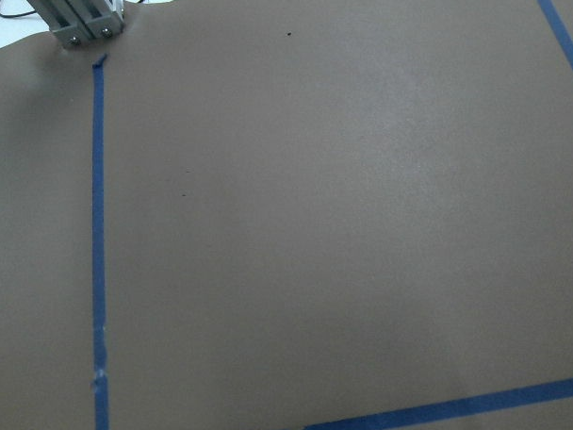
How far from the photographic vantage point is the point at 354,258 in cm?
31.2

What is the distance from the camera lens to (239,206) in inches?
13.43

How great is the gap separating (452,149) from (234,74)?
19.9 cm

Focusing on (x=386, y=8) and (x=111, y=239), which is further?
(x=386, y=8)

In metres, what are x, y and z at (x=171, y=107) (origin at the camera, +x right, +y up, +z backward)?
(-0.103, 0.095, -0.387)

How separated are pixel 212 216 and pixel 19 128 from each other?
0.22 metres

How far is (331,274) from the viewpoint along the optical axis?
0.31 meters

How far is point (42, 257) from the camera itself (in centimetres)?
35.3

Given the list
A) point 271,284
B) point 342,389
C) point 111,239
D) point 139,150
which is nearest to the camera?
point 342,389

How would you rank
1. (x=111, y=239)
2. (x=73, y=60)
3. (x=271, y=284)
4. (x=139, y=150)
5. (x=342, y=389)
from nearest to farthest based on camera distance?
1. (x=342, y=389)
2. (x=271, y=284)
3. (x=111, y=239)
4. (x=139, y=150)
5. (x=73, y=60)

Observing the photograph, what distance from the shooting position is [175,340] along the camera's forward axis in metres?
0.31

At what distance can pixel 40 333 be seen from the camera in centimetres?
32.9

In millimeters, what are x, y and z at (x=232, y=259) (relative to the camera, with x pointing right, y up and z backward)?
(-41, -33, -326)

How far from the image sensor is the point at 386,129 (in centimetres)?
34.5

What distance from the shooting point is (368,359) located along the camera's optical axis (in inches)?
11.25

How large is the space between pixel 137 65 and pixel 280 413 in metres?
0.33

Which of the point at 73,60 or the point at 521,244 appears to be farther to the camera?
the point at 73,60

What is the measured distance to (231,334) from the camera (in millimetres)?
306

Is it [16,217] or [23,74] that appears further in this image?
[23,74]

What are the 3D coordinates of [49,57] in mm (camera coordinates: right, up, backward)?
(-237, 157, -433)

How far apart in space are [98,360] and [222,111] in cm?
21.9

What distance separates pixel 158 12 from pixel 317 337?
13.72 inches

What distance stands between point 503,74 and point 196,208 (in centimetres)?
26.7
